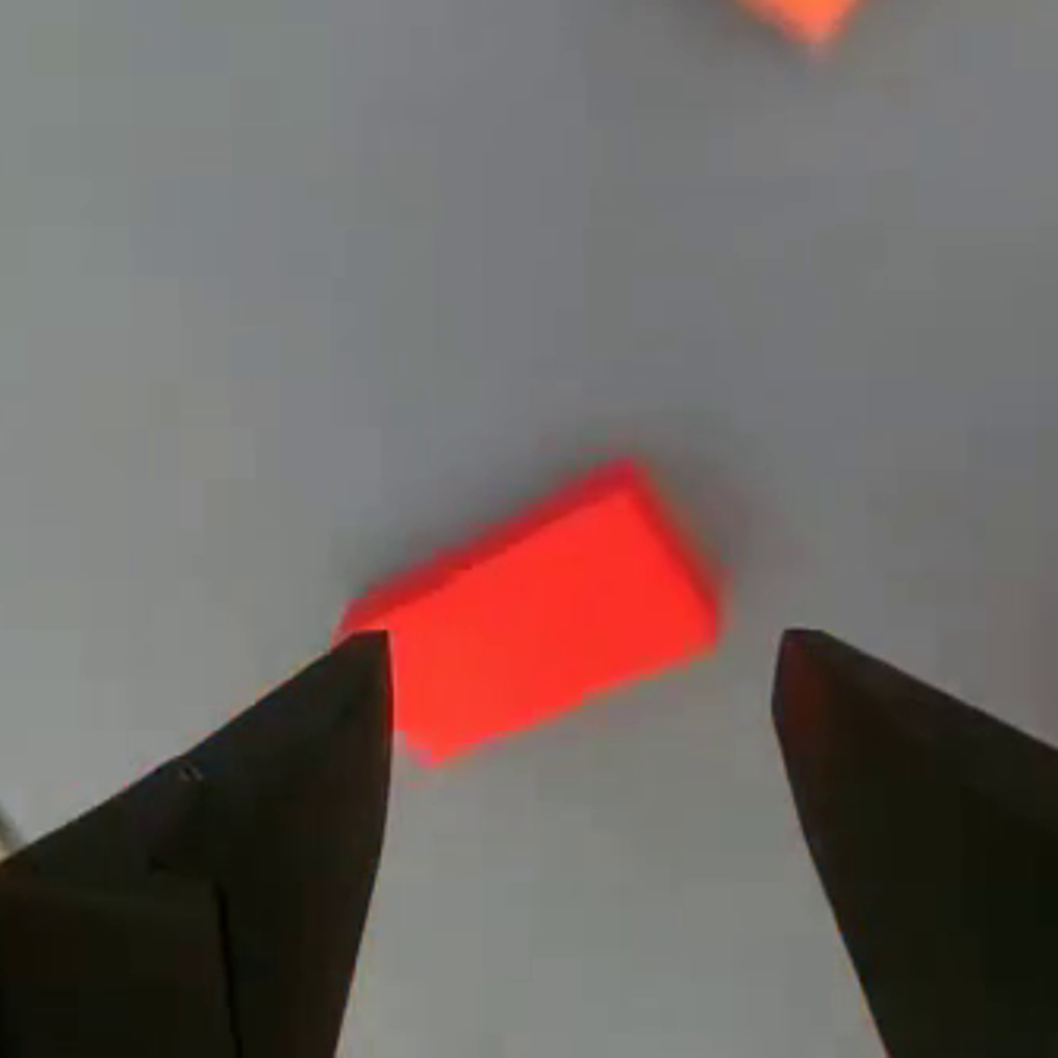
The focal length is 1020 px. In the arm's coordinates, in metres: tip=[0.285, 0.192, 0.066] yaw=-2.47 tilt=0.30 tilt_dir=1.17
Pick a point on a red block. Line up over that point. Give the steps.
Red block: pixel (562, 606)
Spot straight below the gripper: (656, 431)
Offset right in the image ≈ -0.011 m
Offset up in the image ≈ -0.027 m
Image right, in the arm's axes = (cos(yaw), sin(yaw)) = (cos(-2.47), sin(-2.47)) = (-0.783, -0.622)
Image up, in the arm's axes = (-sin(yaw), cos(yaw)) = (0.622, -0.783)
Move = offset right × image right + offset up × image up = -0.011 × (-0.783, -0.622) + (-0.027) × (0.622, -0.783) = (-0.008, 0.028) m
New position = tip + move = (0.285, 0.192) + (-0.008, 0.028) = (0.277, 0.220) m
Distance to move = √((-0.008)² + 0.028²) = 0.029 m
Already lined up (within 0.02 m)? 0.029 ≥ 0.02, so no
